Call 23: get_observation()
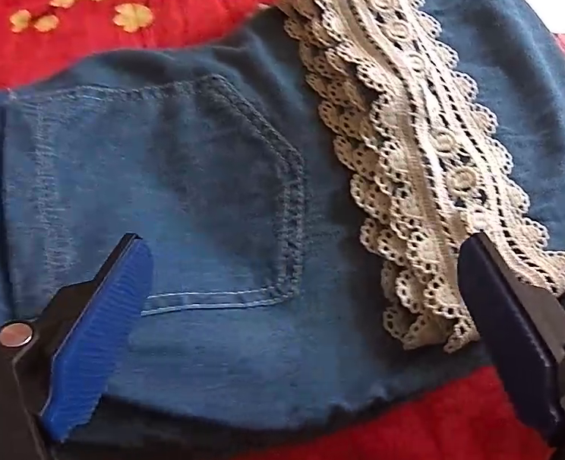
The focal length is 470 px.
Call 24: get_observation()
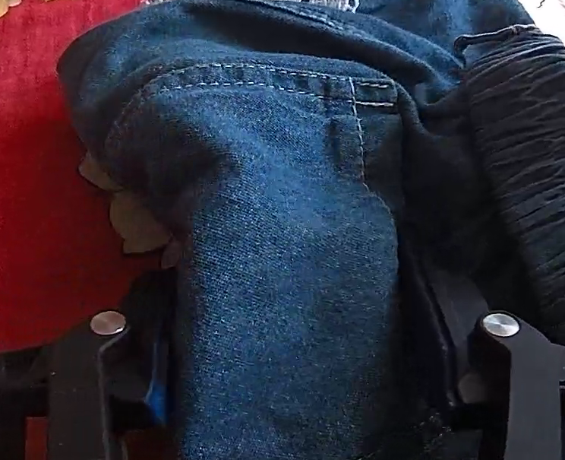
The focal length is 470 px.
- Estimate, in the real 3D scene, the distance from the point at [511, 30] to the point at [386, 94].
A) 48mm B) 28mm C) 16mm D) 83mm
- A
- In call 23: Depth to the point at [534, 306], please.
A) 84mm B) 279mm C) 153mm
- A
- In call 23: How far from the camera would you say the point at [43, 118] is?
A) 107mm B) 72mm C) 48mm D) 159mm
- D
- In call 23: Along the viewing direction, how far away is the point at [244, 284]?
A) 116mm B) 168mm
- B
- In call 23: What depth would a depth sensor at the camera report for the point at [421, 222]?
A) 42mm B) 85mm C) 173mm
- C
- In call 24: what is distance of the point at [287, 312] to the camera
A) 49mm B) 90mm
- B
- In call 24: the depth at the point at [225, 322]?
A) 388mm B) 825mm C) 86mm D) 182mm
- C
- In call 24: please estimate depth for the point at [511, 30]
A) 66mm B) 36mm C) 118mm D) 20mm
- C
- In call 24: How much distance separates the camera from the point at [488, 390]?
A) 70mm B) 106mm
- A
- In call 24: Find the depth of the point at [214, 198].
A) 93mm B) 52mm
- A
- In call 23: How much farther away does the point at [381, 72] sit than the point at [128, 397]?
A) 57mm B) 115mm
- A
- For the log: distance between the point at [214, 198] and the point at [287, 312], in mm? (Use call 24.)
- 27mm
